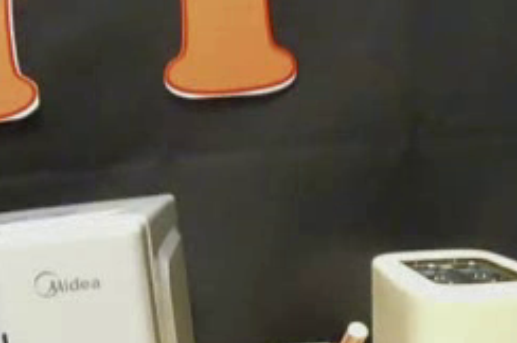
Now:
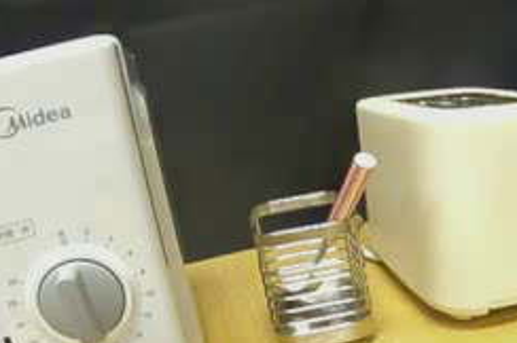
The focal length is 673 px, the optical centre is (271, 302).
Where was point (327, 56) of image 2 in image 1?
[357, 197]
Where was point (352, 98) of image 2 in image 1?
[371, 250]
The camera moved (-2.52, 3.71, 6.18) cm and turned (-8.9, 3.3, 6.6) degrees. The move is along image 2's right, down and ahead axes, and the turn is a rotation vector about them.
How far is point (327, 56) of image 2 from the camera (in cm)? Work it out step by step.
In image 1: (357, 197)
Lens distortion: too large to triangulate
Estimated depth ≈ 68.5 cm
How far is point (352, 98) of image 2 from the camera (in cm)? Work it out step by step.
In image 1: (371, 250)
Lens distortion: too large to triangulate
Estimated depth ≈ 71.0 cm
